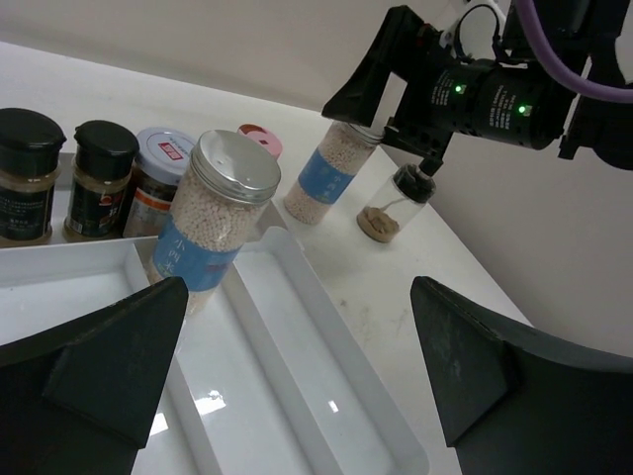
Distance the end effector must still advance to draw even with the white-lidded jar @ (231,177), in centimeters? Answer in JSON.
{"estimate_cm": 9.3}

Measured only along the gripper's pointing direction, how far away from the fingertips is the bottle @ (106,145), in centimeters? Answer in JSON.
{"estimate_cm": 13.7}

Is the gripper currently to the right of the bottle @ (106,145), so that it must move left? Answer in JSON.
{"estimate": true}

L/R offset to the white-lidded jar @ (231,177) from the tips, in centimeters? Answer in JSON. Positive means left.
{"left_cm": 4.1}

